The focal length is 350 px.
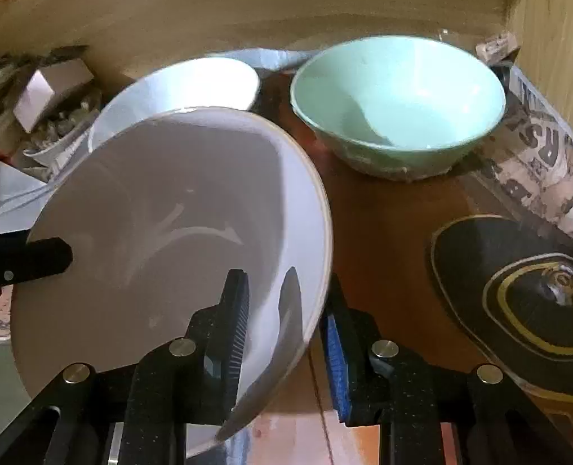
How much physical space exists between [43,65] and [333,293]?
1.123ft

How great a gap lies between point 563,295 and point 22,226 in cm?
43.0

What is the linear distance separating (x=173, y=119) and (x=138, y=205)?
0.053 m

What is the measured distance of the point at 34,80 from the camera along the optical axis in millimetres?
251

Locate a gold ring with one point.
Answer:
(553, 298)

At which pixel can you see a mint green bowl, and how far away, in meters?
(395, 107), 0.255 meters

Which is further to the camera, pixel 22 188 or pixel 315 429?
pixel 22 188

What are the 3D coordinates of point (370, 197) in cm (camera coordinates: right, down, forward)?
(5.3, -2.1, 21.5)

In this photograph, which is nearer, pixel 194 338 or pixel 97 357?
pixel 194 338

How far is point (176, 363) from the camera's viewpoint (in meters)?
0.076

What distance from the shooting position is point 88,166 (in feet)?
0.548

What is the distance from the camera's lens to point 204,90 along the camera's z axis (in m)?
0.286

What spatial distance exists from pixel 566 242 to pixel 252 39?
0.998 ft

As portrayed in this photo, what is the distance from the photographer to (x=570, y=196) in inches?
7.00

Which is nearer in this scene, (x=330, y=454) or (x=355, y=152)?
(x=330, y=454)

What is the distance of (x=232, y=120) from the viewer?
150mm

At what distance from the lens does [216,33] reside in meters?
0.283

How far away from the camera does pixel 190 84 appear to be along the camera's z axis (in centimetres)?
28.8

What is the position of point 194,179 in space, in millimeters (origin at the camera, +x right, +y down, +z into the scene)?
(-48, -27, 176)
